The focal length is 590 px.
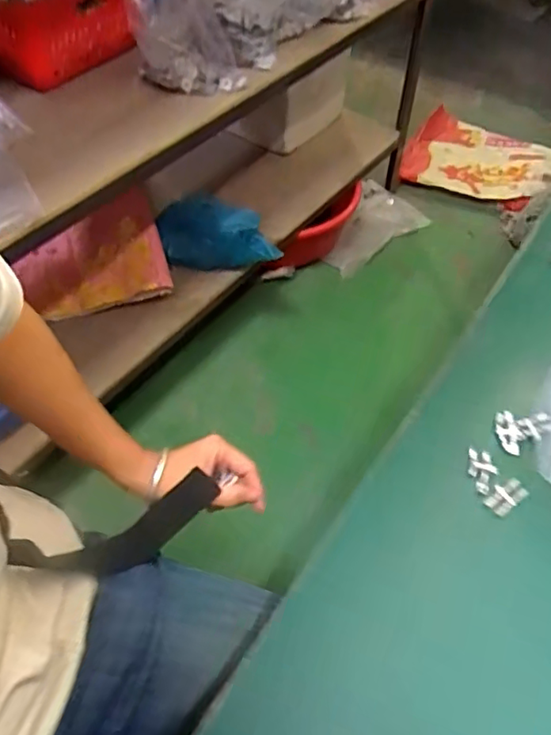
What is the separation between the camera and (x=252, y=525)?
4.218 ft

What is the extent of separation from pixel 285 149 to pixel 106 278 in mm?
630

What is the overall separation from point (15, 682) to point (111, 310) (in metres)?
0.86

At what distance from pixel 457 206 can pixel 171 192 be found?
879 mm

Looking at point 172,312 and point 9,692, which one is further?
point 172,312

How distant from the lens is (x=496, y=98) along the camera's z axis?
6.570ft

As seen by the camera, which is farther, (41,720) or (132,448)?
(132,448)

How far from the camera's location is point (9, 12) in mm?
905

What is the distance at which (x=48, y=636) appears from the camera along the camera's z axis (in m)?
0.41

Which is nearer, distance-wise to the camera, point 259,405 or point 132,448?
point 132,448

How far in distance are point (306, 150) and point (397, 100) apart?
0.74 m

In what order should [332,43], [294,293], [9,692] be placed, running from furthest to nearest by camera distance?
1. [294,293]
2. [332,43]
3. [9,692]

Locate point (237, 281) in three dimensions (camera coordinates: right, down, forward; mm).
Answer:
(-78, -177, 1215)

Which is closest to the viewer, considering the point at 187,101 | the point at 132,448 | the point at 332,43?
the point at 132,448

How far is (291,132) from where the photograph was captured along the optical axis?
4.809 ft

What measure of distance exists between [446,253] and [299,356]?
0.57 metres

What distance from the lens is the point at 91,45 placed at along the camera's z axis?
3.304ft

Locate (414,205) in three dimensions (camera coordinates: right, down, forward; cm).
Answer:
(41.2, -48.1, 174.9)

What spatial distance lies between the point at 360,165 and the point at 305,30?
0.50 meters

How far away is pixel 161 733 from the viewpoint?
47.6cm

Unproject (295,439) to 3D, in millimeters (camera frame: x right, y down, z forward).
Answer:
(44, 157, 1288)

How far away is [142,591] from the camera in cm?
48.2

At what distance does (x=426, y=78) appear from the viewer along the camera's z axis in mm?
2106
